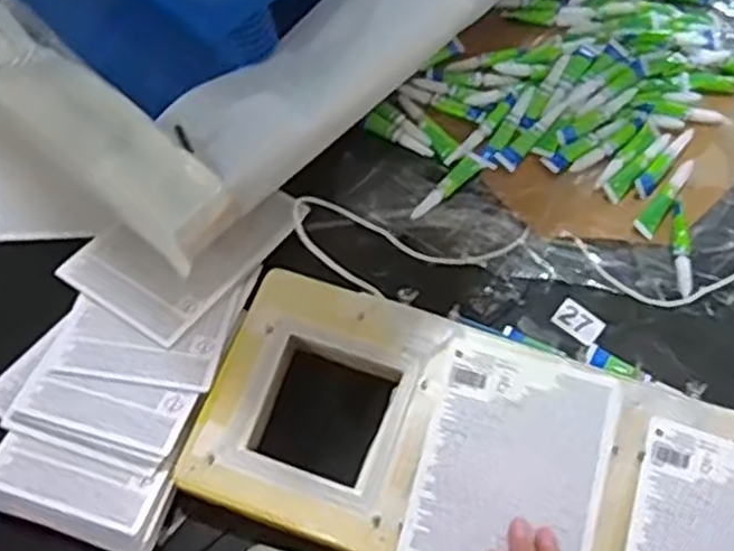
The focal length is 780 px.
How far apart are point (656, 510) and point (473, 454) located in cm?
12.2

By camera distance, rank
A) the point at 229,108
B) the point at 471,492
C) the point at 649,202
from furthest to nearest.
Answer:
the point at 649,202 → the point at 229,108 → the point at 471,492

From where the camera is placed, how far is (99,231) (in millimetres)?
629

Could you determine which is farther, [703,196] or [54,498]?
[703,196]

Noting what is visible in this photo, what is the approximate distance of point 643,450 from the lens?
1.724ft

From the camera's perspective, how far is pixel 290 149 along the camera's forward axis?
58.1 centimetres

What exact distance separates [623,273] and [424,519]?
0.255 meters

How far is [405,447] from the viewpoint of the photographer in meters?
0.533

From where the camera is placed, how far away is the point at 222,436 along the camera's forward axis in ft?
1.784

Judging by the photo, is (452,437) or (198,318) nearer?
(452,437)

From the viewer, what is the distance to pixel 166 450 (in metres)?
0.538

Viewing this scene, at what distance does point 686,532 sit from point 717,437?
0.224ft

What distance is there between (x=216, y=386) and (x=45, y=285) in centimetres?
16.8

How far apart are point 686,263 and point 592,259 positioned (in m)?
0.074

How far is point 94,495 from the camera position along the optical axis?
1.758ft

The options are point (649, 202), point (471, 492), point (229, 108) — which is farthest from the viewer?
point (649, 202)

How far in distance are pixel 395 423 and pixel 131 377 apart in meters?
0.187

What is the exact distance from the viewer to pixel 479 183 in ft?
2.143

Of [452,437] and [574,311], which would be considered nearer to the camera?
[452,437]

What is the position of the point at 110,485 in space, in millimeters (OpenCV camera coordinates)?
(-169, 137, 536)

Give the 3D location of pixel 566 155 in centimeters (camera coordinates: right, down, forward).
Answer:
(17.0, -10.3, 64.9)

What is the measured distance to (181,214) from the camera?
0.557m

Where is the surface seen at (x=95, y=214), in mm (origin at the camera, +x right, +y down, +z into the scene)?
(-214, -50, 627)
